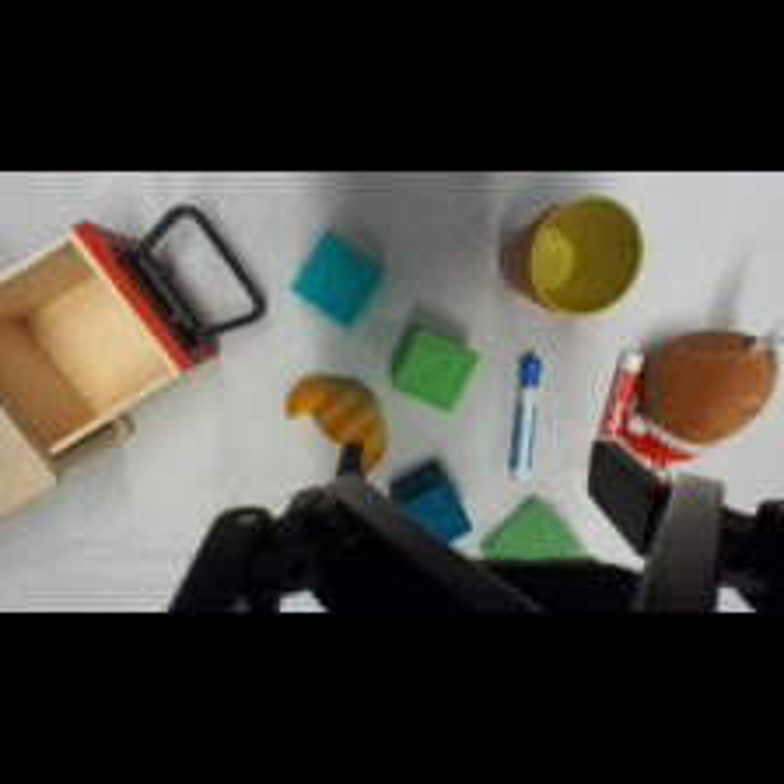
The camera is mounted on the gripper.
Q1. The green cube at (x=432, y=369) is where the handle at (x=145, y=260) has to end up. Which way does it move, left or right?
(A) left (B) right
A1. B

Q2. In relation to the orange pastry-shaped toy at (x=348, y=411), is the handle right or left in the image?
(A) left (B) right
A2. A

Q3. Would you say the green cube at (x=432, y=369) is wider than 0.1 metres?
(A) Yes (B) No
A3. B

Q4. From the handle, is the orange pastry-shaped toy down or up in the frame?
(A) up (B) down
A4. B

